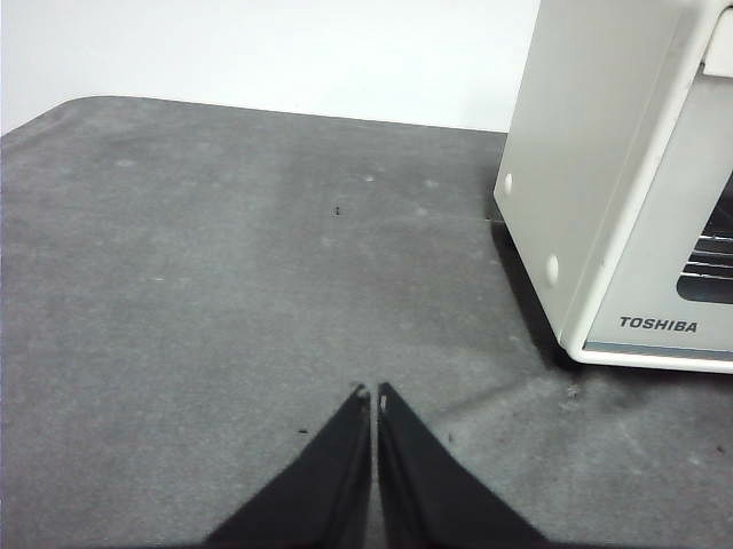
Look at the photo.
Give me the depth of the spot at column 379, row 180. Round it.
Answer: 52 cm
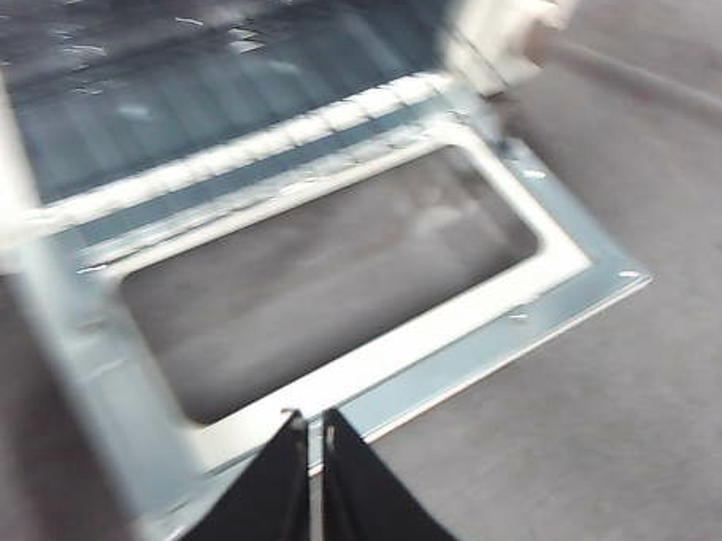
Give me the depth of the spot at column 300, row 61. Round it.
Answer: 47 cm
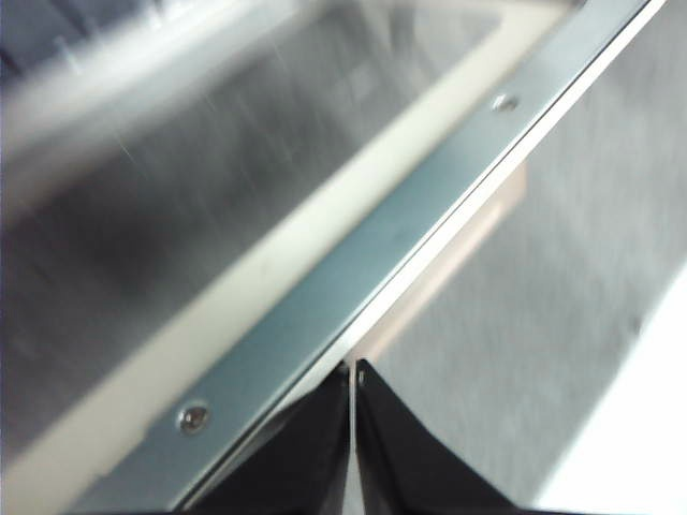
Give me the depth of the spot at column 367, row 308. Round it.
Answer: 12 cm
